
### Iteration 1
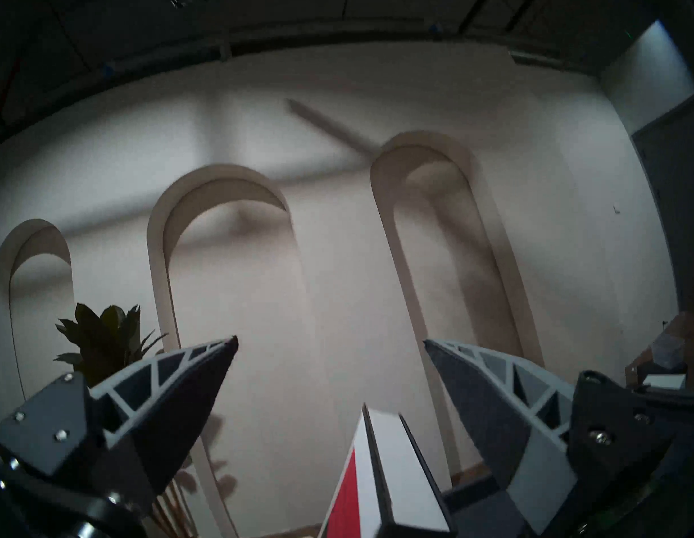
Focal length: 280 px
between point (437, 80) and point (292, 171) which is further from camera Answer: point (437, 80)
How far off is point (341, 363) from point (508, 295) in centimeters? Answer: 123 centimetres

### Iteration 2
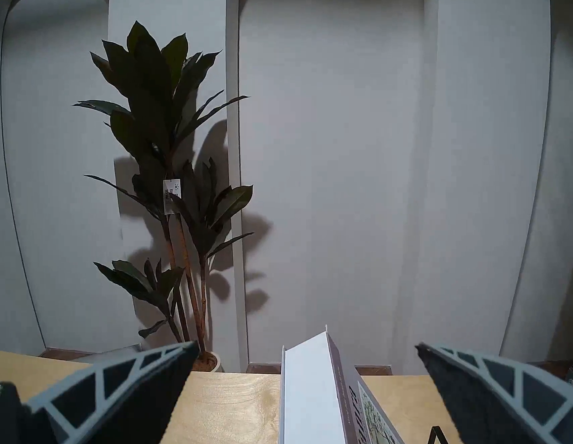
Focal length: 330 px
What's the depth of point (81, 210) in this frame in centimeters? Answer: 164 centimetres
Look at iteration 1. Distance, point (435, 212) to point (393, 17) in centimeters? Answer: 299 centimetres
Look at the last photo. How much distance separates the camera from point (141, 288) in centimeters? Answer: 123 centimetres
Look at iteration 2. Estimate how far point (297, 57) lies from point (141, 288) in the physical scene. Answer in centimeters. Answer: 114 centimetres
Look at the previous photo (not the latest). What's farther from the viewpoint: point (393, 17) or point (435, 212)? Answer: point (393, 17)
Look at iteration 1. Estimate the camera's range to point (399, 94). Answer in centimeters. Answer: 176 centimetres
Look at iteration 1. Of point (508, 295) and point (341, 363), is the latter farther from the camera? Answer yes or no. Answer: no
